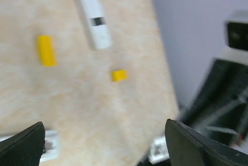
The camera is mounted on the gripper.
In this wrist-cam shot, is the yellow block @ <46, 50> on the left or the right side of the fingers?
Answer:
left
Give me the depth of the yellow block @ <46, 50>. Use cm.
Answer:
35.3
